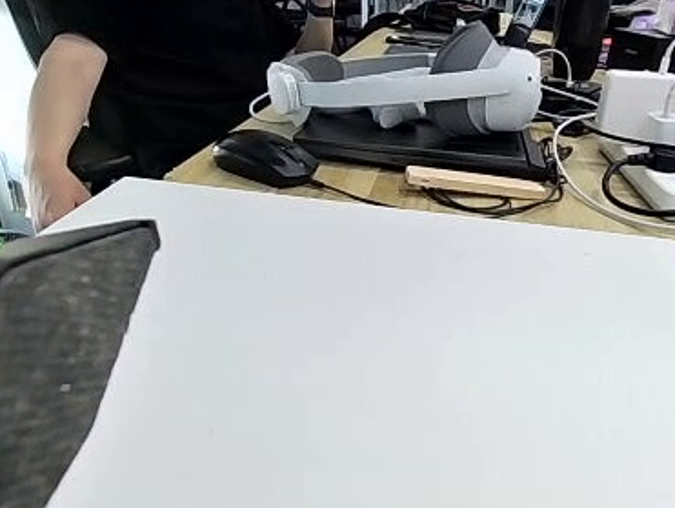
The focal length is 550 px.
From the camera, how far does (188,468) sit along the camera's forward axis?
25.2 cm

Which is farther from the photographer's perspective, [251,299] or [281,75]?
[281,75]

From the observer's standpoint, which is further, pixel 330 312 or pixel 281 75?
pixel 281 75

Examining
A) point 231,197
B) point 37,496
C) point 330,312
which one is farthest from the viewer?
point 231,197

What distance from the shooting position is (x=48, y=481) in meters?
0.07

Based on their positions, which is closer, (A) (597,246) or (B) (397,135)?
(A) (597,246)

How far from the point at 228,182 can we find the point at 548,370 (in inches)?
13.61

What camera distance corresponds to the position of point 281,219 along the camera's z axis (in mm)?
455

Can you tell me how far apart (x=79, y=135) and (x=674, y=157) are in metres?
0.85

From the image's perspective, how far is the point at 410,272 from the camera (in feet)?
1.25

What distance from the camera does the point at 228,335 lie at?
32.8cm

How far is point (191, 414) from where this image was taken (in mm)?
279

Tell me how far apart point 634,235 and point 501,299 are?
16.5 centimetres

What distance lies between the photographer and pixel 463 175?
508 mm

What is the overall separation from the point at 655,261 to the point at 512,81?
23.2 centimetres

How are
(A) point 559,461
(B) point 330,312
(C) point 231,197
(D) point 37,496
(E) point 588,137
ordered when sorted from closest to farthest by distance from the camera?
(D) point 37,496
(A) point 559,461
(B) point 330,312
(C) point 231,197
(E) point 588,137

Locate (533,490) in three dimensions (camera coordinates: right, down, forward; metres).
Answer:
(0.084, 0.101, 0.231)

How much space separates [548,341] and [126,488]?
0.22 meters

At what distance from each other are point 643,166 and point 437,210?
8.85 inches

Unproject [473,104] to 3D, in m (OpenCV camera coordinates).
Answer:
(0.136, -0.151, 0.533)

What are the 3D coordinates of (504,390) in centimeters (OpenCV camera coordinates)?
(8.7, 7.1, 28.2)

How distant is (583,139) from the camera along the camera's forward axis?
0.67 metres

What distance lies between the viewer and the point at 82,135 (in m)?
0.94
